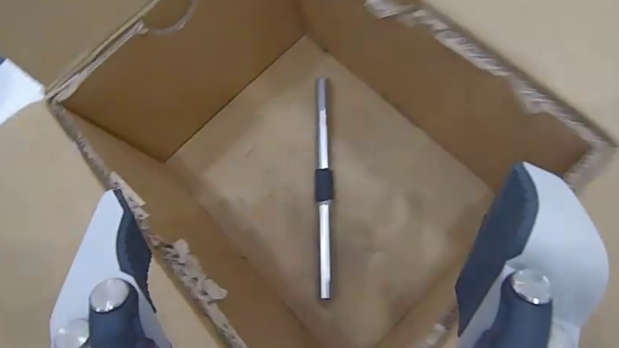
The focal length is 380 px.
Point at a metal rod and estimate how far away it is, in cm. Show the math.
Position in the image: (324, 176)
Endpoints: (324, 78), (324, 299)
Size in pixels = 299 - 78 = 221 px
Actual size ~ 22.0 cm
Depth = focal length * actual size / size in pixels = 380 * 22.0 / 221 = 37.8 cm
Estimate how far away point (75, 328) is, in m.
0.079
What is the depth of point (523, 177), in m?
0.092
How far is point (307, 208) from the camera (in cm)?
37.5
